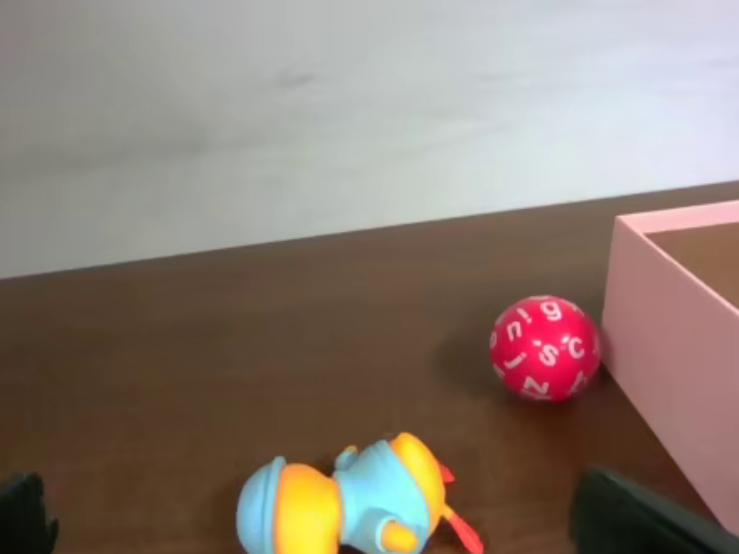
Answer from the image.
- To get the tool pointing straight at the duck toy at (372, 507), which way do I go and by how much? A rough figure will do. Reply in plain English.
- Shift it 0.03 metres to the right and 0.12 metres down.
- Given the gripper's current pointing direction, how far ahead of the fingertips is the duck toy at (372, 507)? A rough figure will do. Reply in plain English.
- 0.11 metres more.
- With 0.45 metres more along my pointing direction, would I still be short of the red numbered ball at (544, 335)? (yes/no)
- no
- The red numbered ball at (544, 335), left of the hand or right of it? Reply in plain English.
- Right, judging by the image.
